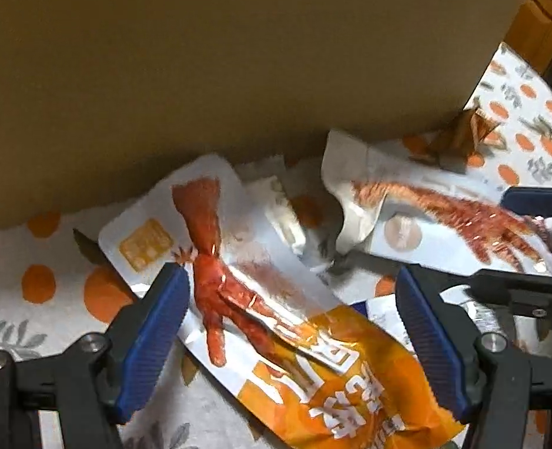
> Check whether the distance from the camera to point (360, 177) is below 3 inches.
no
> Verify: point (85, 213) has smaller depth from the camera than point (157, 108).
no
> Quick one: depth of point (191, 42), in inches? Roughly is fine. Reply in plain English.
The depth is 4 inches.
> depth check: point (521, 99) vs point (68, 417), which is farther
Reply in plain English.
Point (521, 99) is farther.
